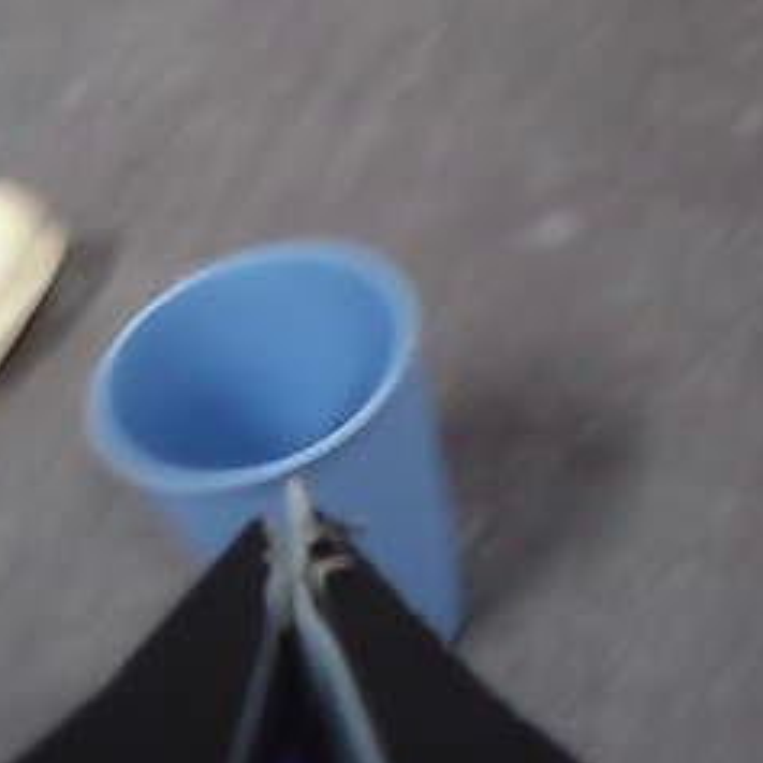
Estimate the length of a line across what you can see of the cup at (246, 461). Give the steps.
True size: about 7.7 cm
Opposite edges: (129, 482), (437, 428)
Apparent size = sqrt((437 - 129)^2 + (482 - 428)^2) = 313 px
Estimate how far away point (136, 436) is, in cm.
36.8
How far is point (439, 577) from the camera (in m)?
0.385
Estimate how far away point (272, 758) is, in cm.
11.4
